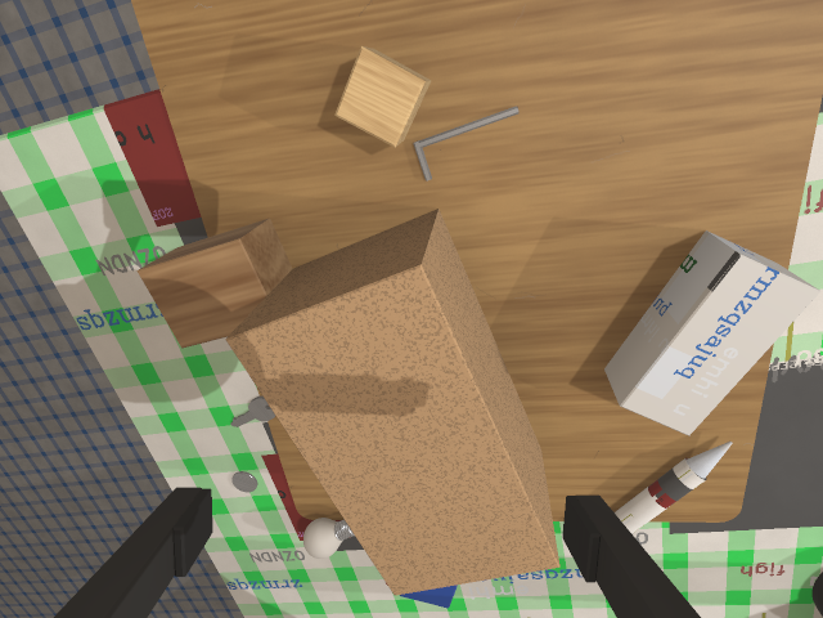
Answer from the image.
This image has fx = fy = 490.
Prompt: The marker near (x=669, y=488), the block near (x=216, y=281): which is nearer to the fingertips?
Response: block

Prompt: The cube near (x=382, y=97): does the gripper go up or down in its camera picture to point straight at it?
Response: up

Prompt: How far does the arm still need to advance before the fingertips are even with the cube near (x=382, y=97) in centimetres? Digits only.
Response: 12.3

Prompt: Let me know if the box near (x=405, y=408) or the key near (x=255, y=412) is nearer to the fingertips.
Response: box

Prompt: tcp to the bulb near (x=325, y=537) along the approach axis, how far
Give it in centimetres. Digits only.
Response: 22.8

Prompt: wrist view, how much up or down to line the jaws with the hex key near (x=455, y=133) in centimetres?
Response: up: 11.9

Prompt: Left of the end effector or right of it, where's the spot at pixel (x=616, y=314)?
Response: right

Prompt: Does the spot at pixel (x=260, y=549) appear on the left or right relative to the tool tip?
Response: left

